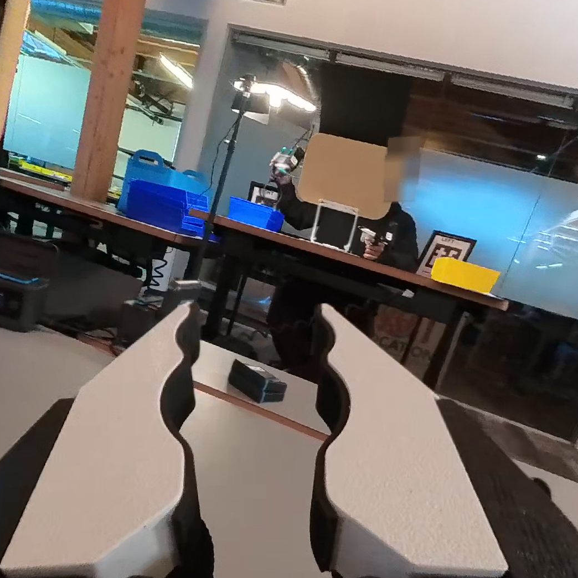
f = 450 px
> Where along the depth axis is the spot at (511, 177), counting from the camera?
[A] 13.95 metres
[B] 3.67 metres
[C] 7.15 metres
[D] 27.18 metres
[B]
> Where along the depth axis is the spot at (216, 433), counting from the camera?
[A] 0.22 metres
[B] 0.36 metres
[B]
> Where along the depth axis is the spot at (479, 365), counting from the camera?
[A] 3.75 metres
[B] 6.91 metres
[A]
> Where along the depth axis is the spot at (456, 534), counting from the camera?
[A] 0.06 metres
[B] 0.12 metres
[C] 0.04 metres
[A]
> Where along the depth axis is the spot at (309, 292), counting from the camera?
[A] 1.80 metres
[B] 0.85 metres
[A]
